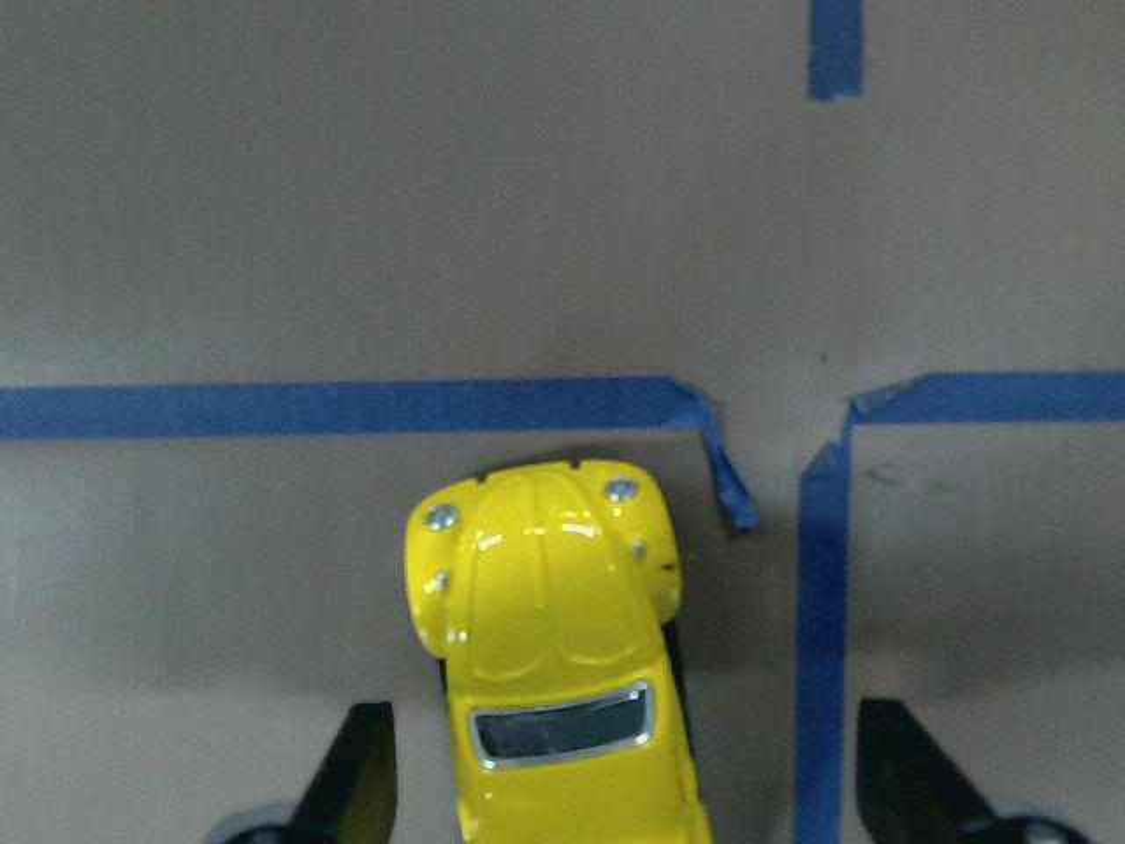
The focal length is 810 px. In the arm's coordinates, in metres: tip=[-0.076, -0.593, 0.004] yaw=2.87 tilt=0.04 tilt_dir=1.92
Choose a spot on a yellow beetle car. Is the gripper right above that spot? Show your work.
Yellow beetle car: at (547, 667)
Spot straight below the gripper: (630, 717)
Error right in the image ≈ -0.016 m
Error up in the image ≈ 0.020 m
Image right, in the arm's axes = (cos(yaw), sin(yaw)) = (cos(2.87), sin(2.87)) = (-0.963, 0.268)
Image up, in the arm's axes = (-sin(yaw), cos(yaw)) = (-0.268, -0.963)
Move = error right * image right + error up * image up = -0.016 * (-0.963, 0.268) + 0.020 * (-0.268, -0.963) = (0.010, -0.024) m
Target = tip + move = (-0.076, -0.593) + (0.010, -0.024) = (-0.066, -0.617) m
Distance to move = sqrt(0.010^2 + (-0.024)^2) = 0.026 m
Lined up (within 0.02 m)? 0.026 >= 0.02, so no
